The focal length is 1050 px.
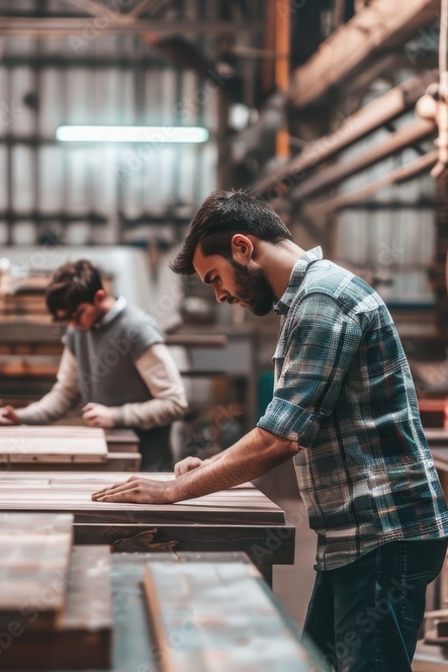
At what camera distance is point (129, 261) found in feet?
35.8

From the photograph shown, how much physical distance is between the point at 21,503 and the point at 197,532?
1.27 feet

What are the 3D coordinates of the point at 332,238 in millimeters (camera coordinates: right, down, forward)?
(1150, -1037, 11193)

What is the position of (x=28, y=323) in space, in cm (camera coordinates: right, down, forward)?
(-138, -9, 745)

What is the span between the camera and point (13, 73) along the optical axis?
45.7 ft

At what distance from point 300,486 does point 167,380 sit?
2.23 metres

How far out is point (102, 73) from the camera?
45.6ft

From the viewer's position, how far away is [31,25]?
36.8 ft

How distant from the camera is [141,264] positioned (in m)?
11.1

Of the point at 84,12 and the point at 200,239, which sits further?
the point at 84,12

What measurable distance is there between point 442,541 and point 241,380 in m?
7.73

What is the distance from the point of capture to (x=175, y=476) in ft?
8.56

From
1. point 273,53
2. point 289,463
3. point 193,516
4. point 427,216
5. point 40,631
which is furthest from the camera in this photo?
point 427,216

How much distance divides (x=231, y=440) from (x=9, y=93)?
659cm

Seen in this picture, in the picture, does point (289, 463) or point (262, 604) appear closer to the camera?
point (262, 604)

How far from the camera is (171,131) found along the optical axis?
42.5 ft

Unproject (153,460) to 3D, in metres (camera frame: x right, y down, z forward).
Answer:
(-0.32, 0.56, 4.75)

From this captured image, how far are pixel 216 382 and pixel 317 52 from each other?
4239 millimetres

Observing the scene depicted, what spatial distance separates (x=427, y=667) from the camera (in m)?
4.20

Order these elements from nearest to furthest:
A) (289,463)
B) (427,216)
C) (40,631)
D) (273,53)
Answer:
(40,631) < (289,463) < (273,53) < (427,216)

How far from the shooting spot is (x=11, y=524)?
1.78 m

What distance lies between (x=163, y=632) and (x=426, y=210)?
12721 mm

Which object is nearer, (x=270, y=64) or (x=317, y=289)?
(x=317, y=289)
